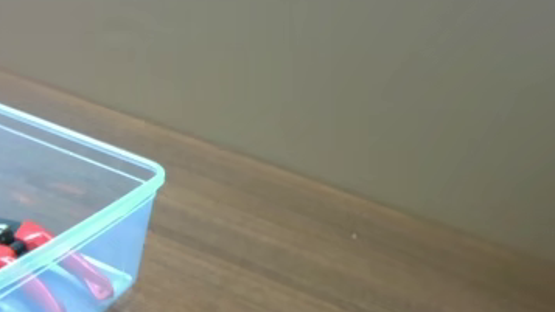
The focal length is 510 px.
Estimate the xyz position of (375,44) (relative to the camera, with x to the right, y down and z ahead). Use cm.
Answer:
(11.3, -12.7, 57.4)

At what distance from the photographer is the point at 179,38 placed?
66.1 centimetres

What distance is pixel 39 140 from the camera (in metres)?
0.394

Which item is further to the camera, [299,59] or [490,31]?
[299,59]

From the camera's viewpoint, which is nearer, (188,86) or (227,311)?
(227,311)

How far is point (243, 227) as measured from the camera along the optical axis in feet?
1.662

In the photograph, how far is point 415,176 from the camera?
60.3 centimetres

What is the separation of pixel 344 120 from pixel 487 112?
6.52 inches

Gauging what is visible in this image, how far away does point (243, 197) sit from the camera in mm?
563

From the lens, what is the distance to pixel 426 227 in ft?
1.949

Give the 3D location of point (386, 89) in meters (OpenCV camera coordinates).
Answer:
(0.128, -0.078, 0.585)

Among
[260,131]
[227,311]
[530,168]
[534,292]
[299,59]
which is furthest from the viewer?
[260,131]

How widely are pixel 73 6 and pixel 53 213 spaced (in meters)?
0.390

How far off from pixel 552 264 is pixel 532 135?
0.532 ft

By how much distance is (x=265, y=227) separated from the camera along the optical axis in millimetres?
515

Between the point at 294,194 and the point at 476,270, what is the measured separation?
0.222 meters

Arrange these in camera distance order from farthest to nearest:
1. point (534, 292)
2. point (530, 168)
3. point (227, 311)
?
point (530, 168) > point (534, 292) > point (227, 311)

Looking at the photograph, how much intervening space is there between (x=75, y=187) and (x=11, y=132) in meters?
0.065

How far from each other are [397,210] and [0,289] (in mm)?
474

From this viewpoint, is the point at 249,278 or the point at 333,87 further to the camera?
the point at 333,87

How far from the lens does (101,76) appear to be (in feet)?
2.365

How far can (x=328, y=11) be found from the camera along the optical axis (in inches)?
22.90

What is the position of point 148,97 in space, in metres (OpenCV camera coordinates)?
(-0.173, -0.079, 0.704)
